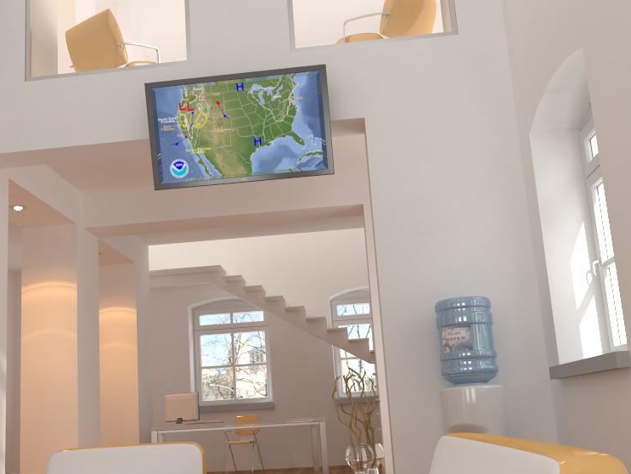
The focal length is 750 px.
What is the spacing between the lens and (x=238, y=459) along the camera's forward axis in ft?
37.8

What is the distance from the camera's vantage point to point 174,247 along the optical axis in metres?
12.4

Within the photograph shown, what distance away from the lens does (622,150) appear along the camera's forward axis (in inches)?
145

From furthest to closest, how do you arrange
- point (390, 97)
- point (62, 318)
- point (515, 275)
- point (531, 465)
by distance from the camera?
point (62, 318), point (390, 97), point (515, 275), point (531, 465)

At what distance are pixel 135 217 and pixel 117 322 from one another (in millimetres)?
2380

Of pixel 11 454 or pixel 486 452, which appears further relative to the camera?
pixel 11 454

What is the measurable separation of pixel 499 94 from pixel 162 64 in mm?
2655

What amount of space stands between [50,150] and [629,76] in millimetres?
4341

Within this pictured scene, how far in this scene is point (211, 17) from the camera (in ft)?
20.1

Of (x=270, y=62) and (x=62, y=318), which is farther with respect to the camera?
(x=62, y=318)

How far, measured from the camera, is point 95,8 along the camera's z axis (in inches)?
246

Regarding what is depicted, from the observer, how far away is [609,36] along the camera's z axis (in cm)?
376

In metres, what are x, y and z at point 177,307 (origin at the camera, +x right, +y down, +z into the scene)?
(-2.24, 1.14, 12.12)

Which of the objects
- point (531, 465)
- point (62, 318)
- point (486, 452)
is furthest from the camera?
point (62, 318)

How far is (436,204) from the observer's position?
5674 millimetres

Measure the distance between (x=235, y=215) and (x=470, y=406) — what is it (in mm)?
4142

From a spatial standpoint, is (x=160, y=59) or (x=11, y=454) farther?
(x=11, y=454)

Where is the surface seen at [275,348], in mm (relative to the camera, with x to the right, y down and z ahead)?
(-633, 1772, 11875)

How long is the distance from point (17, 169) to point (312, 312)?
613 cm

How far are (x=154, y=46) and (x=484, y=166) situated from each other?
2.80m

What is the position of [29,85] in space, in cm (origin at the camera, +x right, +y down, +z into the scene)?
(-235, -125, 610)

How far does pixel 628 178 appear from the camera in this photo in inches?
143

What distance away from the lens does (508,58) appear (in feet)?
19.4
